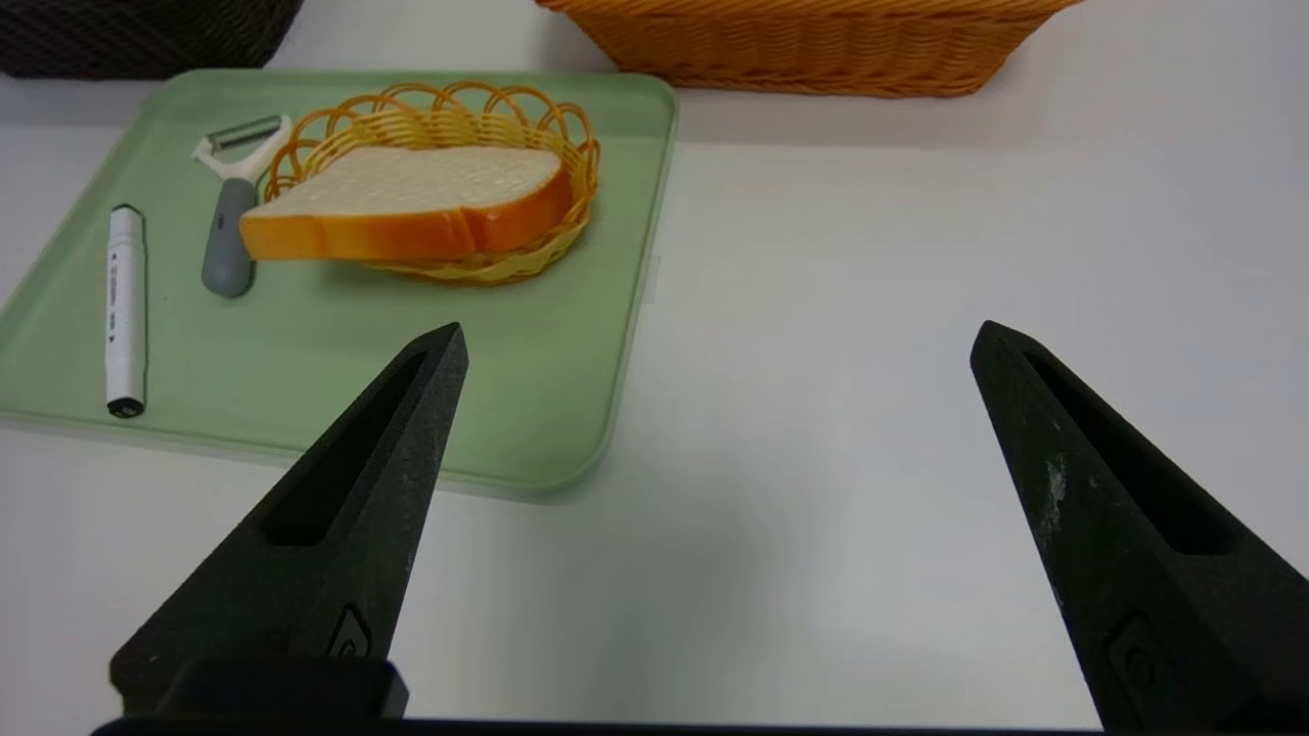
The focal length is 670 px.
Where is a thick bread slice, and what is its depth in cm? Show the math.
Pixel: (447, 202)
Edge pixels: (265, 203), (571, 203)
Span in the image = 571 − 265 = 306 px
Real span ≈ 13.7 cm
Depth = focal length × real span / span in the image = 670 × 13.7 / 306 = 30.0 cm
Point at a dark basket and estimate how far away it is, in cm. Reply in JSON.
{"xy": [75, 39], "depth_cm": 44.5}
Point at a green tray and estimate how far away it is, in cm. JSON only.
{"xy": [266, 359], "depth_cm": 36.1}
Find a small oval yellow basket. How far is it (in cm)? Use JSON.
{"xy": [525, 126], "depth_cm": 35.8}
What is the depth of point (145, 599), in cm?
31.1
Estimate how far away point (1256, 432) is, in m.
0.281
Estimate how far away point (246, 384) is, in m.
0.355
